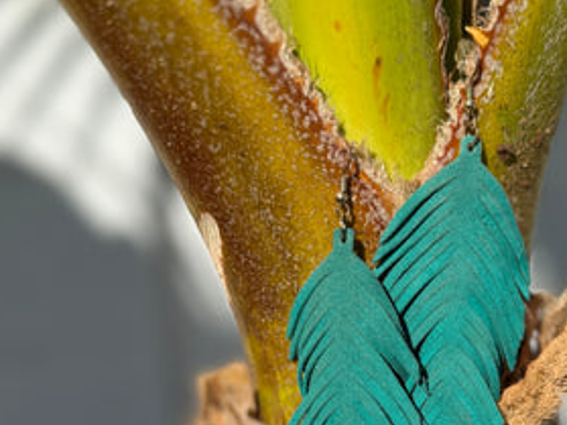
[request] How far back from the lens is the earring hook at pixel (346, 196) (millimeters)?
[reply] About 310 mm
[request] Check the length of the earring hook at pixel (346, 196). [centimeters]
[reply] About 1.7 cm
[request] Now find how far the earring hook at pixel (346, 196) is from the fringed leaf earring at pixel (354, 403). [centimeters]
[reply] About 4.1 cm
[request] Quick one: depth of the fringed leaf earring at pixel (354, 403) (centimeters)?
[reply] About 31.0 cm
